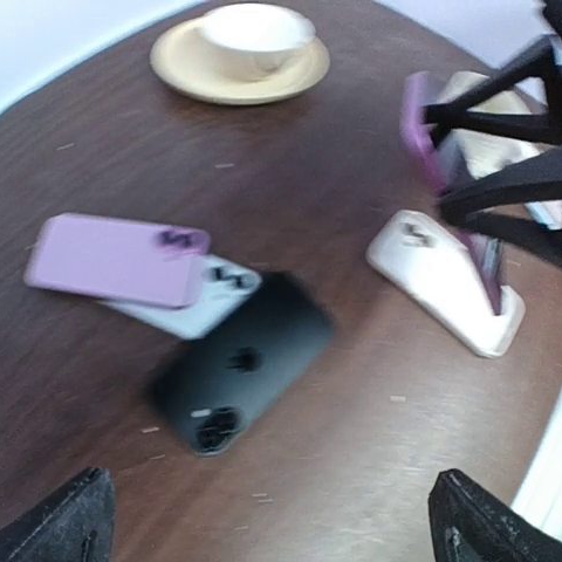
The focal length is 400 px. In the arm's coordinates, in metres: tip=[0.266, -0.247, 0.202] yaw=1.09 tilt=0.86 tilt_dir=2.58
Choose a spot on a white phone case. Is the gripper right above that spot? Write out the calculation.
White phone case: at (413, 252)
Spot straight below the gripper: (246, 476)
Error right in the picture ≈ 0.152 m
Error up in the picture ≈ 0.195 m
Picture right, in the arm's axes = (cos(yaw), sin(yaw)) = (cos(1.09), sin(1.09)) = (0.462, 0.887)
Picture up, in the arm's axes = (-sin(yaw), cos(yaw)) = (-0.887, 0.462)
Move = error right · picture right + error up · picture up = 0.152 · (0.462, 0.887) + 0.195 · (-0.887, 0.462) = (-0.103, 0.225) m
Goal = tip + move = (0.266, -0.247) + (-0.103, 0.225) = (0.163, -0.022) m
Length of the move = √((-0.103)² + 0.225²) = 0.247 m
Lined up (within 0.02 m)? 0.247 ≥ 0.02, so no
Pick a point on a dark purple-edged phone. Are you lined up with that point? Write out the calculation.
Dark purple-edged phone: at (444, 166)
Spot straight below the gripper: (246, 476)
Error right in the picture ≈ 0.080 m
Error up in the picture ≈ 0.132 m
Picture right, in the arm's axes = (cos(yaw), sin(yaw)) = (cos(1.09), sin(1.09)) = (0.462, 0.887)
Picture up, in the arm's axes = (-sin(yaw), cos(yaw)) = (-0.887, 0.462)
Move = error right · picture right + error up · picture up = 0.080 · (0.462, 0.887) + 0.132 · (-0.887, 0.462) = (-0.080, 0.132) m
Goal = tip + move = (0.266, -0.247) + (-0.080, 0.132) = (0.186, -0.115) m
Length of the move = √((-0.080)² + 0.132²) = 0.154 m
Lined up (within 0.02 m)? 0.154 ≥ 0.02, so no
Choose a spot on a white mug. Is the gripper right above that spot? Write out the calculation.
White mug: at (254, 40)
Spot straight below the gripper: (246, 476)
Error right in the picture ≈ -0.011 m (measured parallel to the ground, though from here the point appears right of the landing spot)
Error up in the picture ≈ 0.407 m
Picture right, in the arm's axes = (cos(yaw), sin(yaw)) = (cos(1.09), sin(1.09)) = (0.462, 0.887)
Picture up, in the arm's axes = (-sin(yaw), cos(yaw)) = (-0.887, 0.462)
Move = error right · picture right + error up · picture up = -0.011 · (0.462, 0.887) + 0.407 · (-0.887, 0.462) = (-0.366, 0.178) m
Goal = tip + move = (0.266, -0.247) + (-0.366, 0.178) = (-0.100, -0.069) m
Length of the move = √((-0.366)² + 0.178²) = 0.407 m
Lined up (within 0.02 m)? 0.407 ≥ 0.02, so no
